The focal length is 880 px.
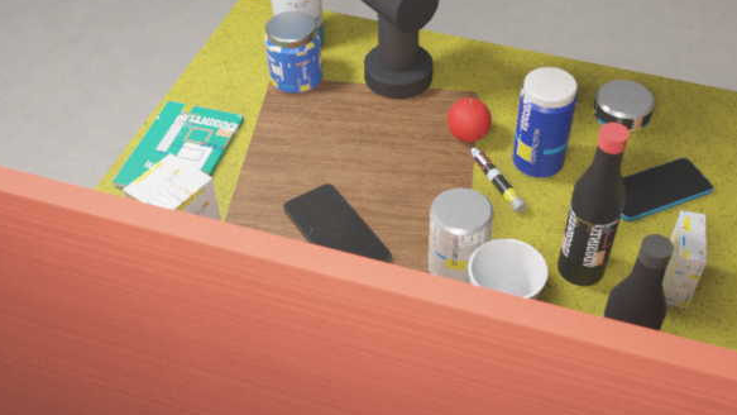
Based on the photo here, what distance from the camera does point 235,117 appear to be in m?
1.286

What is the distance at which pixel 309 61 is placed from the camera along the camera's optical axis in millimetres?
1293

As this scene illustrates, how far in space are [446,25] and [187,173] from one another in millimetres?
1572

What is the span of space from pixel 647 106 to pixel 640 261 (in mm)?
483

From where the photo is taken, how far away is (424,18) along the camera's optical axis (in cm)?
123.9

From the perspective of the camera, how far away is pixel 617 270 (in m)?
1.093

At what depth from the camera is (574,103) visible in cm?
112.2

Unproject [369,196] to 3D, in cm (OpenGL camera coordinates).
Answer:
(0.2, 1.4, -118.7)

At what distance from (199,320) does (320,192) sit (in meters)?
0.558

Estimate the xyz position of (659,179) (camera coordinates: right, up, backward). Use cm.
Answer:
(39.8, 3.9, -118.7)

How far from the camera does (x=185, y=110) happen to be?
4.259ft

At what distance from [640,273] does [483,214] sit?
0.225 m

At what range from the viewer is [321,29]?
1.394 m

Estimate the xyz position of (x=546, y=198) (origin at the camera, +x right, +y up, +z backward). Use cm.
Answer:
(24.1, 1.3, -117.9)

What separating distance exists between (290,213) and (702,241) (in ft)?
1.690

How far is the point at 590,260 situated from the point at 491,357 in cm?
52.7

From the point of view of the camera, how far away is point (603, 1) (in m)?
2.544

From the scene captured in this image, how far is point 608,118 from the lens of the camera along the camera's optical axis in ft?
4.109
